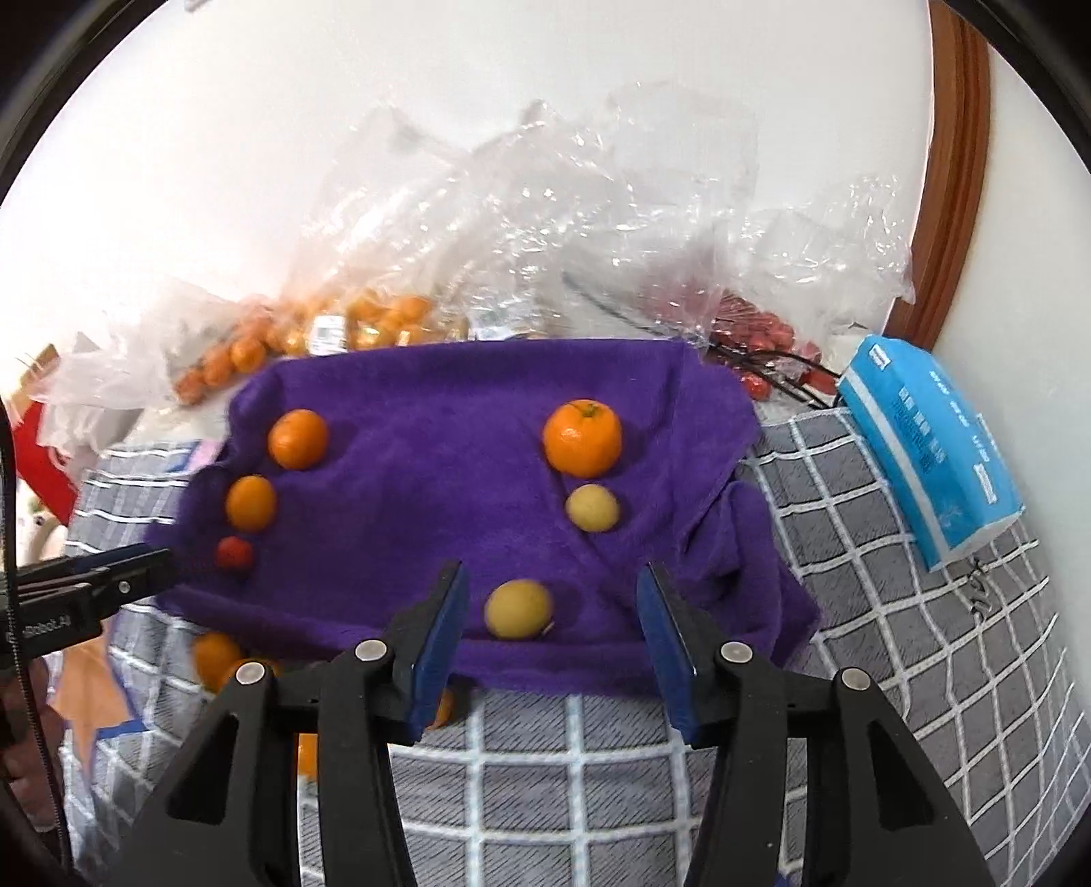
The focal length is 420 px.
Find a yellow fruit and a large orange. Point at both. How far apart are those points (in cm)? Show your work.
Yellow fruit: at (592, 506), depth ≈ 20.4 cm
Large orange: at (581, 439), depth ≈ 21.7 cm
Difference across the image ≈ 3.4 cm
Depth difference = 21.7 − 20.4 = 1.3 cm
Total distance = √(difference across the image² + depth difference²) = √(3.4² + 1.3²) = 3.6 cm
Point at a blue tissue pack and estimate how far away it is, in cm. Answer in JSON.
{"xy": [892, 380], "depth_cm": 20.3}
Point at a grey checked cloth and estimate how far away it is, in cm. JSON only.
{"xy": [539, 789], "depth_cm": 13.4}
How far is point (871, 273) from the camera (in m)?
0.27
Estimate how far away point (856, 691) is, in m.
0.06
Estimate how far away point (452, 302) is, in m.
0.30
